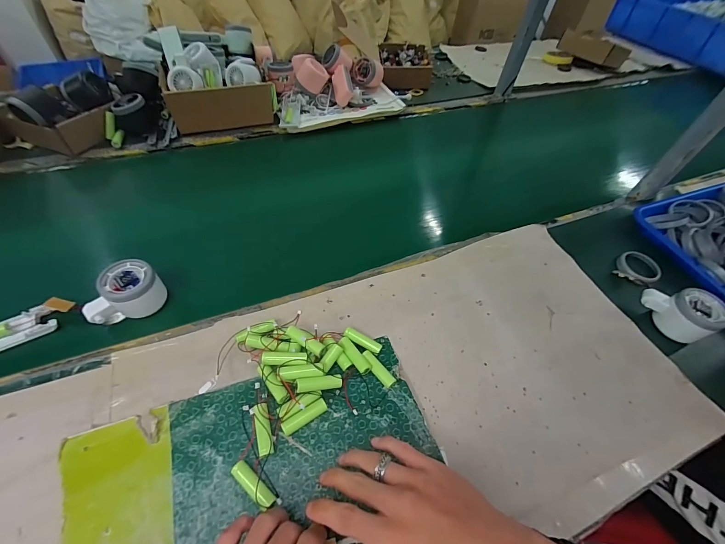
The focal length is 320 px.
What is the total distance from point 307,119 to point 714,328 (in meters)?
0.734

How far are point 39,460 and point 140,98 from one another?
60.0cm

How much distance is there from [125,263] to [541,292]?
1.833ft

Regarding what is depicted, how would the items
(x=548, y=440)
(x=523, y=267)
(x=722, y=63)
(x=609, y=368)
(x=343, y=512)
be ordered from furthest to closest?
(x=722, y=63)
(x=523, y=267)
(x=609, y=368)
(x=548, y=440)
(x=343, y=512)

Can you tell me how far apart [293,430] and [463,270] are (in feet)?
1.013

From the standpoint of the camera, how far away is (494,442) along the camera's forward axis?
34.1 centimetres

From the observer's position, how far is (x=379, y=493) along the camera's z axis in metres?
0.246

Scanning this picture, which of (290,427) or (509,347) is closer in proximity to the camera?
(290,427)

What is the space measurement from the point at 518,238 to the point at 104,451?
0.585m

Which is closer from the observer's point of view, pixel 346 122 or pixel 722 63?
pixel 346 122

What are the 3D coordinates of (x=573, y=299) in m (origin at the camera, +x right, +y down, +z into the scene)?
(0.300, 0.039, 0.458)

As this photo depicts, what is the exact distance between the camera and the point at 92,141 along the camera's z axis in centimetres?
58.7

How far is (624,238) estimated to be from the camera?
0.537m

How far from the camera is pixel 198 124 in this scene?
2.120ft

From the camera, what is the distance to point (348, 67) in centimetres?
76.4

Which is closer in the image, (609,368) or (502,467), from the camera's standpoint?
(502,467)

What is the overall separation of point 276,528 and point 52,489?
0.722 feet

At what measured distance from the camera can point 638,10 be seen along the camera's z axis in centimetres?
113.7

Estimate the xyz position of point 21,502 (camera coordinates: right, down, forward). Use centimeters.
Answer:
(-30.2, 20.4, 28.6)

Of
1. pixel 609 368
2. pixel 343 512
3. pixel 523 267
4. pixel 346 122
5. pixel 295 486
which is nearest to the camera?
pixel 343 512

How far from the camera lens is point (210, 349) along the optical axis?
384mm

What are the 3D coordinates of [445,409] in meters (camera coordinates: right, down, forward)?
(0.092, 0.153, 0.358)

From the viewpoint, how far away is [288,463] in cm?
31.8
